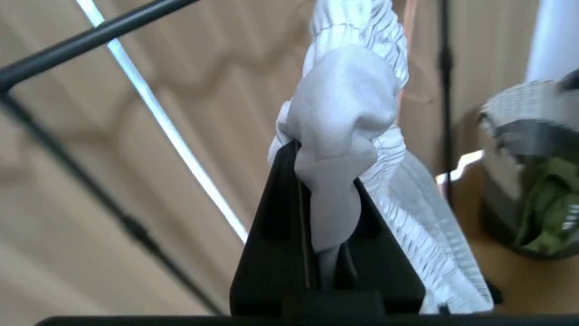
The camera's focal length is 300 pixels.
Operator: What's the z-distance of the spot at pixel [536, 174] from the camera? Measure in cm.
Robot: 82.1
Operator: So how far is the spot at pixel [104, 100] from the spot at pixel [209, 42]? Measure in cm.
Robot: 24.3
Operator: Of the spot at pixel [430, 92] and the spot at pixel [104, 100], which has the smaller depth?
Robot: spot at pixel [104, 100]
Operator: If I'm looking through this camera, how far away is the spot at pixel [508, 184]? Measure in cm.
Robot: 93.8
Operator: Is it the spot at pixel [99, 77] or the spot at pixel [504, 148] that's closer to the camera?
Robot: spot at pixel [99, 77]
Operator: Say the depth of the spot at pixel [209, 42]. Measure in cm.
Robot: 62.0
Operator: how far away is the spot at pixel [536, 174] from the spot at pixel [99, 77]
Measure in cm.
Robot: 111.1
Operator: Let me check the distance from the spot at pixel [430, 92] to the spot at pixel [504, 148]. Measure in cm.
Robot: 28.8
